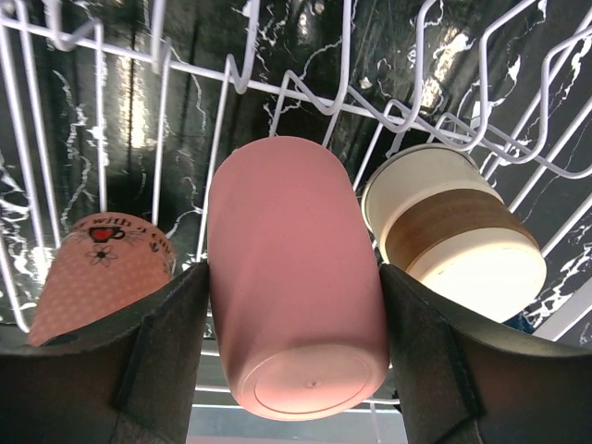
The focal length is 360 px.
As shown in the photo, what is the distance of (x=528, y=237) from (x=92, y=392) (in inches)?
6.72

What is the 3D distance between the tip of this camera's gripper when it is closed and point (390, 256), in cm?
6.4

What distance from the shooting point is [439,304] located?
0.320 ft

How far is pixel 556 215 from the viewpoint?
288 mm

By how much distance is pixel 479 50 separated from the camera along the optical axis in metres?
0.203

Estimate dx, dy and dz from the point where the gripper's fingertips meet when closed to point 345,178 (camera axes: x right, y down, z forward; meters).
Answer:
(0.023, -0.041, 0.017)

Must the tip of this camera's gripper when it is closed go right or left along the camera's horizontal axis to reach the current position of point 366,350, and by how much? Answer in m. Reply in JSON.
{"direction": "right", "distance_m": 0.022}

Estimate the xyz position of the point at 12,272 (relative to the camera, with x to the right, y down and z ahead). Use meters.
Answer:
(-0.224, 0.036, 0.279)

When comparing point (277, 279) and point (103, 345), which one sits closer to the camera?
point (103, 345)

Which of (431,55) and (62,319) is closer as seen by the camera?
(62,319)

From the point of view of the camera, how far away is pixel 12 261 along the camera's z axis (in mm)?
273

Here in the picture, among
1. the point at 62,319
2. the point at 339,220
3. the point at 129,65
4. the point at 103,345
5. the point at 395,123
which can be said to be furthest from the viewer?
the point at 395,123

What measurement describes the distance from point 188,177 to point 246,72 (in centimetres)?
8.2

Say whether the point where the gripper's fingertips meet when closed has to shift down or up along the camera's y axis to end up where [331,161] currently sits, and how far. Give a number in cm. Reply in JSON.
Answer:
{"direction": "up", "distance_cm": 4.9}

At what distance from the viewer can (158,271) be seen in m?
0.216

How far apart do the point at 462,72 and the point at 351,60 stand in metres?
0.068

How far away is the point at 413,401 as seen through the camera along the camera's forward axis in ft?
0.349

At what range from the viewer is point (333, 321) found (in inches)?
4.21

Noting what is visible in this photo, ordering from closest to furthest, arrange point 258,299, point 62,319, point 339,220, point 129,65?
1. point 258,299
2. point 339,220
3. point 62,319
4. point 129,65

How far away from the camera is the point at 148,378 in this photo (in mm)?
87

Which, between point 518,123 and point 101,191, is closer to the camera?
point 518,123

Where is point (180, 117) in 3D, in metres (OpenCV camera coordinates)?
(-0.072, -0.066, 0.217)

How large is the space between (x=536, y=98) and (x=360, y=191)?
119 mm

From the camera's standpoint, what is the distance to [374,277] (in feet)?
0.417

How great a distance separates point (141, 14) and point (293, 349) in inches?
7.21

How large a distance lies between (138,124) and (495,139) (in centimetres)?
23.2

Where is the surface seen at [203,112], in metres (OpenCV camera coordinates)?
(-0.057, -0.068, 0.217)
